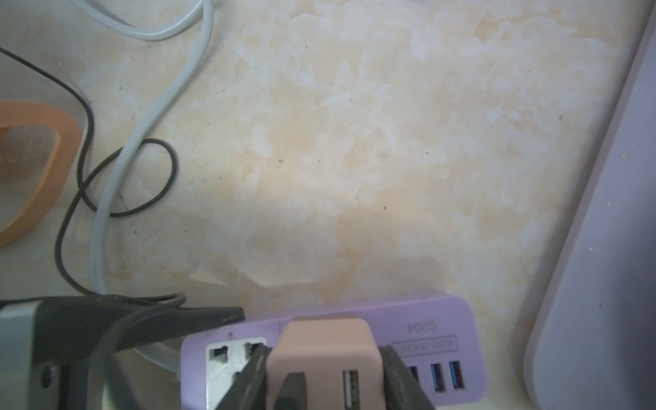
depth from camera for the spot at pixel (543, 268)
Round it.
Approximately 6 inches.
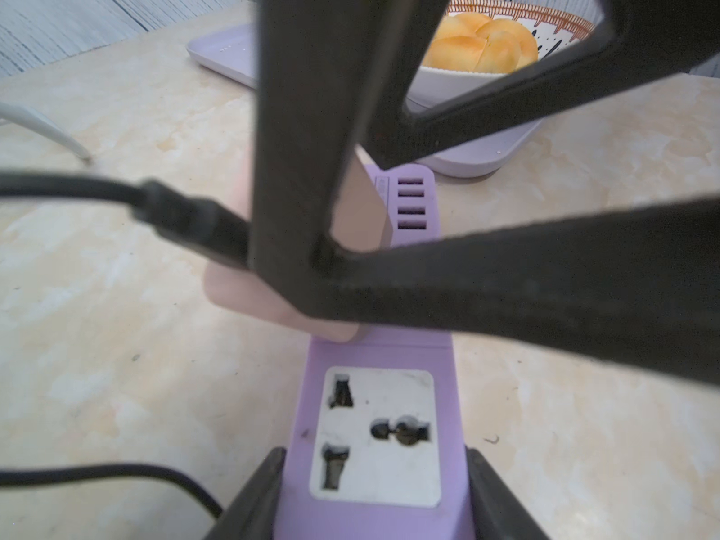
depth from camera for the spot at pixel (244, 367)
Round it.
Approximately 5 inches.
